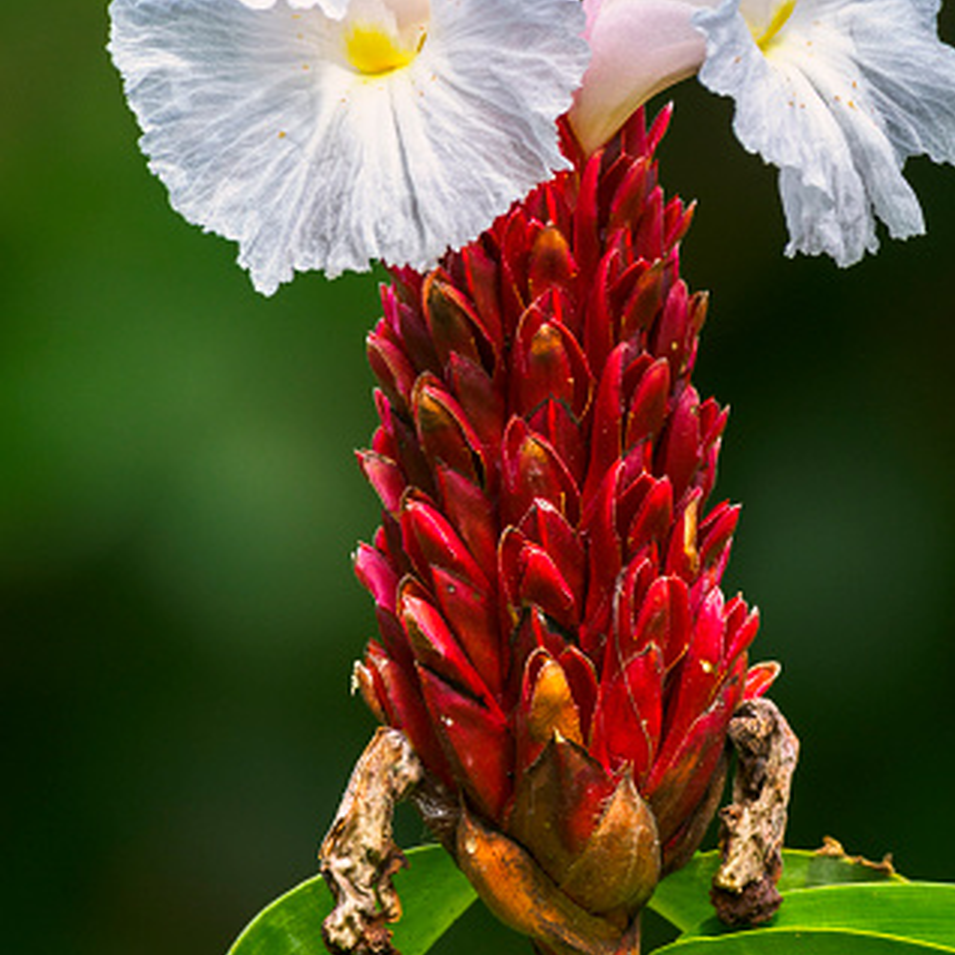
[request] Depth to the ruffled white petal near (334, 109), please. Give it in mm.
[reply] 421
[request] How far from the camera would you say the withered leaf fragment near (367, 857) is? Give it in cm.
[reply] 43.2
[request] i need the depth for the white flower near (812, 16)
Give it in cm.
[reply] 43.8
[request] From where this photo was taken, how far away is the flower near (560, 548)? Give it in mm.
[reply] 422
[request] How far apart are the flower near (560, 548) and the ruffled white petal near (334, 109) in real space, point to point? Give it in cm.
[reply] 7.1
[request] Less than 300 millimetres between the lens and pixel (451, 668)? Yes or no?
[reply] No
